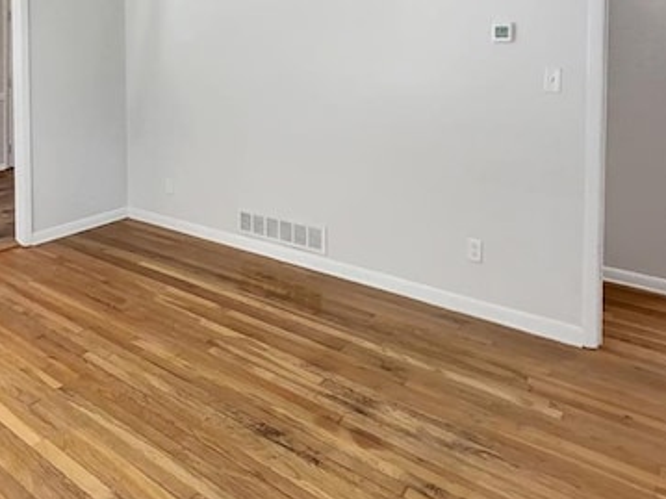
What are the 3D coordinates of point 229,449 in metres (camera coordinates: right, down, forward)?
(-0.39, 0.75, 2.39)

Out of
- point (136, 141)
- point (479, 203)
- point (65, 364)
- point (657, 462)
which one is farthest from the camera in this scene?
point (136, 141)

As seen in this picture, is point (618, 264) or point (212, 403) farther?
point (618, 264)

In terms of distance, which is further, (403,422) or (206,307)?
(206,307)

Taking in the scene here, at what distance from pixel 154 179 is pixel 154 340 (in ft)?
8.12

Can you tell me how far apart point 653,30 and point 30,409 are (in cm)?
411

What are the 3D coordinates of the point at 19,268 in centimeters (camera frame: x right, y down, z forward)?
(-218, 13, 431)

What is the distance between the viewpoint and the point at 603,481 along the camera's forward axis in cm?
233

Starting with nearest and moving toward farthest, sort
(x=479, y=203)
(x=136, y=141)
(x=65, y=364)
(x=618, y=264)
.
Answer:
(x=65, y=364) → (x=479, y=203) → (x=618, y=264) → (x=136, y=141)

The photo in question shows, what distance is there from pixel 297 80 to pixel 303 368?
2147mm

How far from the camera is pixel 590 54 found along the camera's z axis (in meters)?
3.25

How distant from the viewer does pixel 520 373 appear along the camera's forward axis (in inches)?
123

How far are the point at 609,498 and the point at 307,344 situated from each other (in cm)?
155

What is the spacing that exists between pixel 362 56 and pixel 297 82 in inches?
21.4

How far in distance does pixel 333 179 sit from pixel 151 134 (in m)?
1.93

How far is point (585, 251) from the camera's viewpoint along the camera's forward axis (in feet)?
11.2

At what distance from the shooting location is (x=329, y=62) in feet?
13.8

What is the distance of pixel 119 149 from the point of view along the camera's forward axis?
553cm

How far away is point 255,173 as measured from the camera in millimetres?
4756

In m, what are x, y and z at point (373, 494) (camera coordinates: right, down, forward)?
(0.13, 0.82, 2.19)

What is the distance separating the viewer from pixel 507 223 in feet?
12.0

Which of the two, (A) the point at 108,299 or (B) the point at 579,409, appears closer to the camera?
(B) the point at 579,409

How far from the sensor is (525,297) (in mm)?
3643
